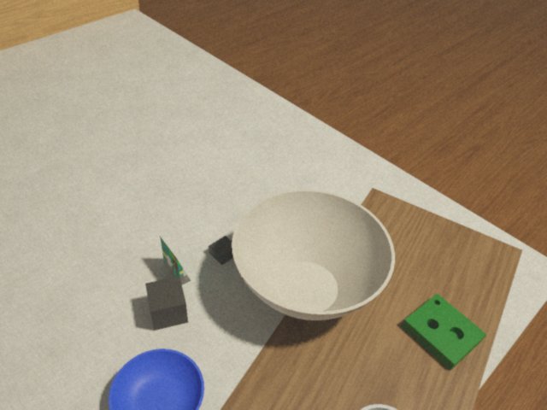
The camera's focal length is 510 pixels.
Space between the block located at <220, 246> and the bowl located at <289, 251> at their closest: 4 centimeters
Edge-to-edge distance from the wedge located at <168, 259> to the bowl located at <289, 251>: 8 centimeters
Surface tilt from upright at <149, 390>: 90°
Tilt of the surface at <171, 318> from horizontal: 90°
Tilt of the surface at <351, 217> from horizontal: 65°
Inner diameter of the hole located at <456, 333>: 2 centimeters
